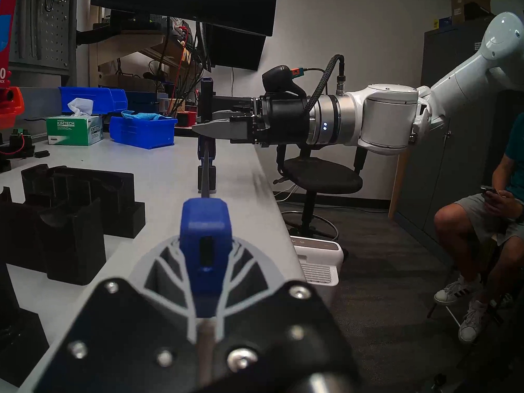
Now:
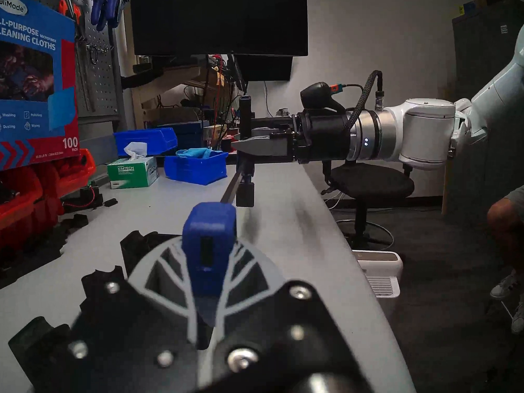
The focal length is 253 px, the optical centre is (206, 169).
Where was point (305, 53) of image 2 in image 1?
[269, 33]
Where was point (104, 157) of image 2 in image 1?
[46, 111]
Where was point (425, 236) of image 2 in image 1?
[369, 235]
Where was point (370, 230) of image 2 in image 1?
[316, 223]
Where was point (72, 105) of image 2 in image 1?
[5, 34]
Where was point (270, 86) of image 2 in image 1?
[237, 74]
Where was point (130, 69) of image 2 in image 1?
[90, 27]
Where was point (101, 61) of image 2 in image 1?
[56, 10]
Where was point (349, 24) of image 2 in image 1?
[322, 24]
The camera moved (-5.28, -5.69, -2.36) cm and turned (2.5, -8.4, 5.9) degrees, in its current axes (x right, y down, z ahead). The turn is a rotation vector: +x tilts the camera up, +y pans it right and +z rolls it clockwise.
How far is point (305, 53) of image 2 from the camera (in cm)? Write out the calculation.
In image 1: (269, 33)
Lens distortion: too large to triangulate
Depth by eye ≈ 88.1 cm
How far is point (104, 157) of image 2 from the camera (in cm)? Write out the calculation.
In image 1: (46, 111)
Lens distortion: too large to triangulate
Depth by eye ≈ 77.8 cm
